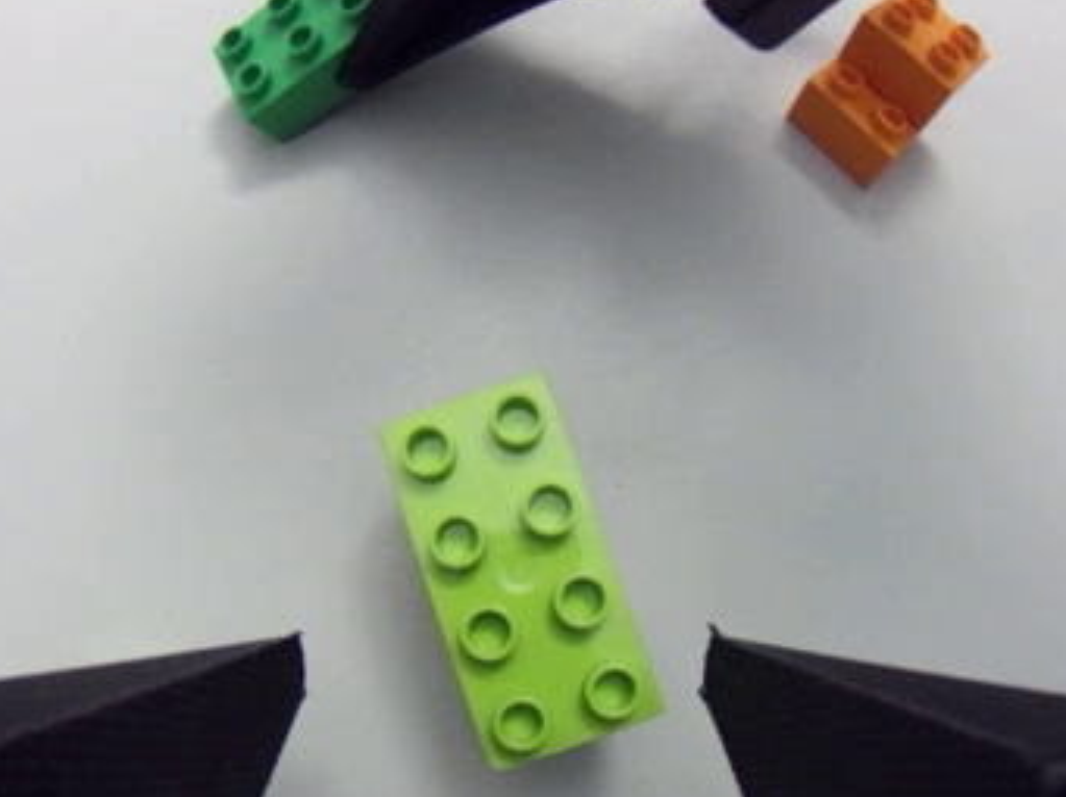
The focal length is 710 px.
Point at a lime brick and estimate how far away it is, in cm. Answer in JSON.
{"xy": [517, 573], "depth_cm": 11.7}
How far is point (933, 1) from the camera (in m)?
0.14
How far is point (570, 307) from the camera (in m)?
0.17
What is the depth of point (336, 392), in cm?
16.2
